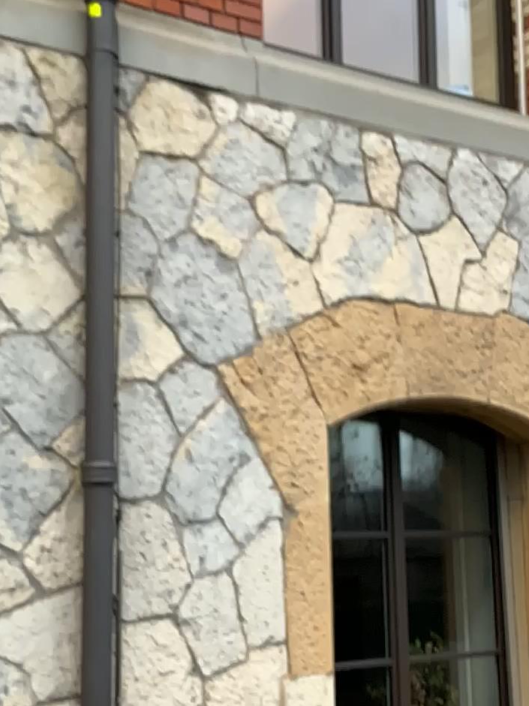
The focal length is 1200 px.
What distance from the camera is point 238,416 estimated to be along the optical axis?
458 cm

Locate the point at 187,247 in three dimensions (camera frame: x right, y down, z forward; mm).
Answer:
(-289, -398, 4570)

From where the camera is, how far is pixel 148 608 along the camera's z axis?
426cm

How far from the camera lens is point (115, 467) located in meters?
4.25

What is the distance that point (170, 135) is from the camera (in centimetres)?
460

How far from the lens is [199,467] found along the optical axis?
4456 millimetres

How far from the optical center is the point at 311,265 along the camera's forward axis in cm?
488

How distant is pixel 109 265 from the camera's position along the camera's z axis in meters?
4.35

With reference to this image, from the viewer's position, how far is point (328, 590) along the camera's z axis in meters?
4.87

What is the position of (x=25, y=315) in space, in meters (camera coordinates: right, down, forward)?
(-0.82, -0.13, 4.16)

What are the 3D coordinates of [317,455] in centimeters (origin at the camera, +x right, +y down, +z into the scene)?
(21, 41, 474)

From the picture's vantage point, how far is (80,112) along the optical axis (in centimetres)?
439
